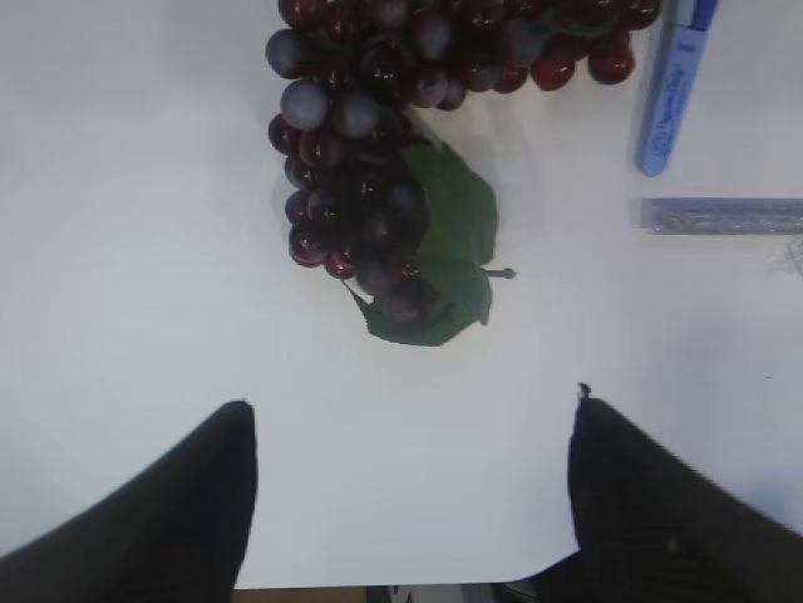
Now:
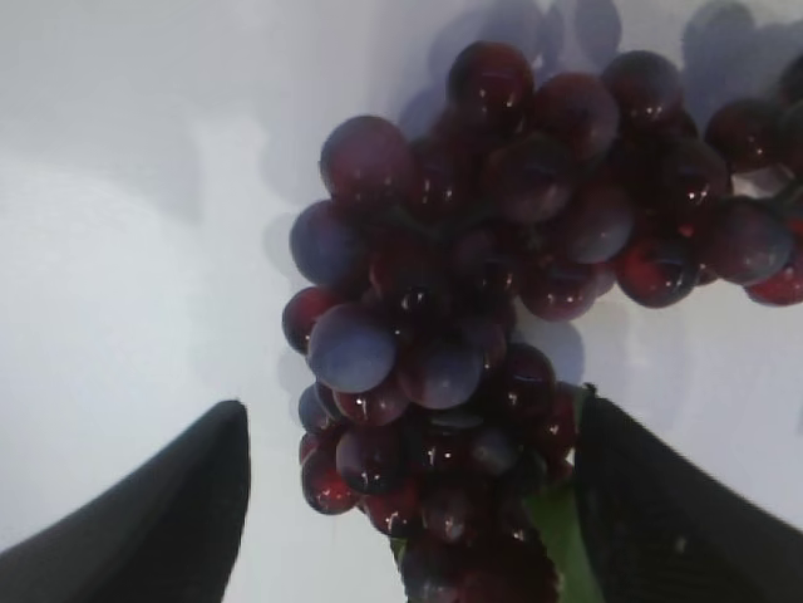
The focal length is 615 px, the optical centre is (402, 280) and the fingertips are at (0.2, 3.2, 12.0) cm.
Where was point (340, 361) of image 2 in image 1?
[296, 100]
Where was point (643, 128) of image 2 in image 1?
out of view
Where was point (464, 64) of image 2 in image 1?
out of view
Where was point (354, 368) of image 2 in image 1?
[305, 105]
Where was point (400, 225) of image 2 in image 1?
[326, 45]
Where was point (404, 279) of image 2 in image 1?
[330, 67]
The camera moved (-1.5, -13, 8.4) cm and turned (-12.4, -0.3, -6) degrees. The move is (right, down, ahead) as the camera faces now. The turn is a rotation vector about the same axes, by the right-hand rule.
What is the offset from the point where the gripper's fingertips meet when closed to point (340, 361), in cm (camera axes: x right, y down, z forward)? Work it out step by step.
In image 1: (296, 100)
Lens distortion: small
Corrected for the turn = (296, 100) rotated by (12.4, 0.3, 6) degrees = (318, -68)
Disparity in y = -68 - 361 = -429 px
Pixels from centre = -68 - 280 = -348 px
Depth = (focal length · move down - pixels from centre · move ahead) / disparity = (615 · (-13) - (-348) · 8.4) / (-429) = (-7995 - (-2923.2)) / (-429) = -5071.8 / (-429) = 11.8 cm
Right of the camera = (x - centre x) · depth / focal length = (340 - 402) · 11.8 / 615 = -1.2 cm
Down from the camera = (y - centre y) · depth / focal length = (361 - 280) · 11.8 / 615 = 1.6 cm
Offset = (right, down, depth) - fingertips = (-1.2, 1.6, 11.8) - (0.2, 3.2, 12.0) = (-1.4, -1.6, -0.2) cm
If I closed now, would that point be between the fingertips? maybe
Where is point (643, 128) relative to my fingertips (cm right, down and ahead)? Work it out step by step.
In image 1: out of view, so can't triangulate
Depth ≈ 13.7 cm
Right of the camera = (x - centre x) · depth / focal length = (643 - 402) · 13.7 / 615 = 5.4 cm
Down from the camera = (y - centre y) · depth / focal length = (128 - 280) · 13.7 / 615 = -3.4 cm
Offset = (right, down, depth) - fingertips = (5.4, -3.4, 13.7) - (0.2, 3.2, 12.0) = (5.2, -6.6, 1.7) cm
If I closed now, would that point be between the fingertips? no
